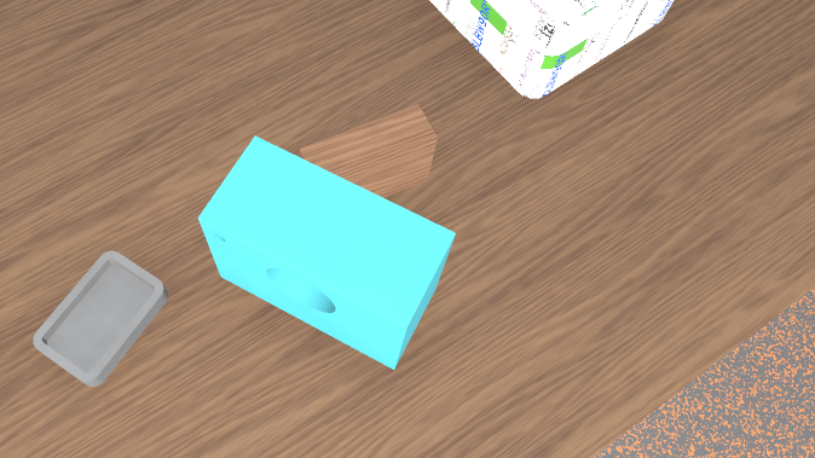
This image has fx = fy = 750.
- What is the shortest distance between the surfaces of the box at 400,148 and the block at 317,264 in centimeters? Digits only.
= 0.4
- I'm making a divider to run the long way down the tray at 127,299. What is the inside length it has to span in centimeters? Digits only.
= 7.4
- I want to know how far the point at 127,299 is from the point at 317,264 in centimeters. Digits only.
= 17.3
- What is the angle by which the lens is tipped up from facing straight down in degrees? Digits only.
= 24
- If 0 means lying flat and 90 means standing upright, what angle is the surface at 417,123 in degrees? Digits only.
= 0
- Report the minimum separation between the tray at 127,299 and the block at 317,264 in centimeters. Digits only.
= 4.1
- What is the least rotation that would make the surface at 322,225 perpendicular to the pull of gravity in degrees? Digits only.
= 0
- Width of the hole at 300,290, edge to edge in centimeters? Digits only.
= 5.2
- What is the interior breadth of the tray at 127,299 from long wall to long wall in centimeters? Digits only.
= 4.5
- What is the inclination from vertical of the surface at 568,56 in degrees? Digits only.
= 0
